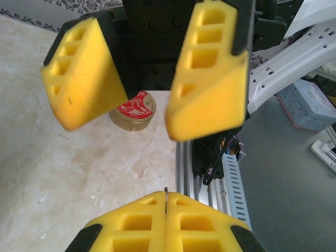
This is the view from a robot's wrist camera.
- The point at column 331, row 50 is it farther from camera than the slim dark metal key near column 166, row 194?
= Yes
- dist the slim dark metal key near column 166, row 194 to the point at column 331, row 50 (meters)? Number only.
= 0.382
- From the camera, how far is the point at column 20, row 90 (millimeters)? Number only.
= 413
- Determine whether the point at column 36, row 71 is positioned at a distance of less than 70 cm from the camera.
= Yes
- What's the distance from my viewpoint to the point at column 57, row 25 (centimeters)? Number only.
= 61.8
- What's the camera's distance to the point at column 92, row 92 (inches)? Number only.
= 4.5
